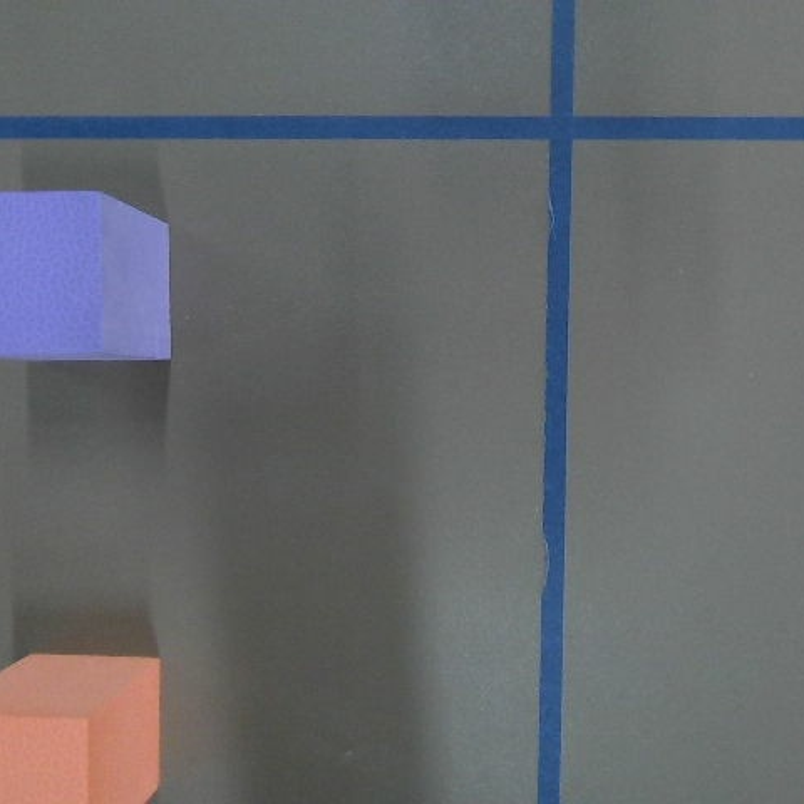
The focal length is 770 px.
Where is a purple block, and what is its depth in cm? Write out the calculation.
Pixel: (56, 275)
Endpoints: (56, 191), (56, 359)
Size in pixels = 359 - 191 = 168 px
Physical size: about 6.2 cm
Distance from the camera = focal length * physical size / size in pixels = 770 * 6.2 / 168 = 28.4 cm
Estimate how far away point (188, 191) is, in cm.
34.5
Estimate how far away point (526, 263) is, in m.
0.344
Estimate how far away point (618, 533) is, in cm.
34.7
